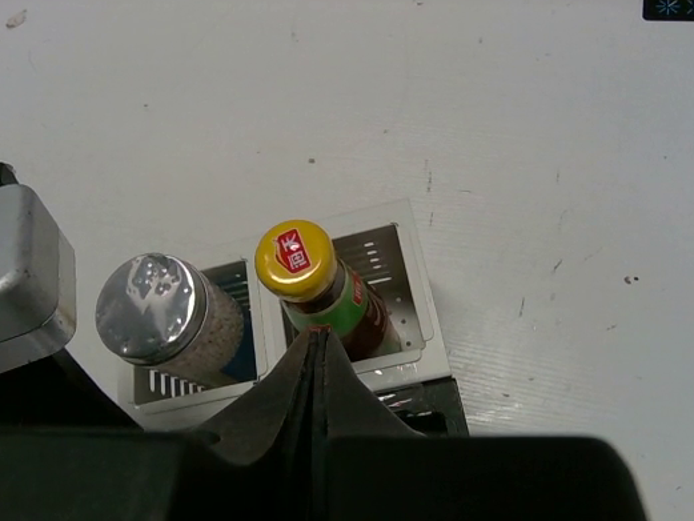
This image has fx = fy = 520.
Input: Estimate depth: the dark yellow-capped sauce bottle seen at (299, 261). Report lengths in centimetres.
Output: 20.8
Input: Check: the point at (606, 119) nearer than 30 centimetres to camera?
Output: No
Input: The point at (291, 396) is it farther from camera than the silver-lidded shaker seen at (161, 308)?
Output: No
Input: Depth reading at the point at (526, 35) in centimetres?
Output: 50.2
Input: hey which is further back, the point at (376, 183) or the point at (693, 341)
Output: point at (376, 183)
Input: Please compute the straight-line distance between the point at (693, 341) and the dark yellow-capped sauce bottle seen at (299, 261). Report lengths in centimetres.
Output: 31.4
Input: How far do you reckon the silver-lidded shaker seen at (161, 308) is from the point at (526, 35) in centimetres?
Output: 42.9
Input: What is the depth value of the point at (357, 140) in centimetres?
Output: 49.1
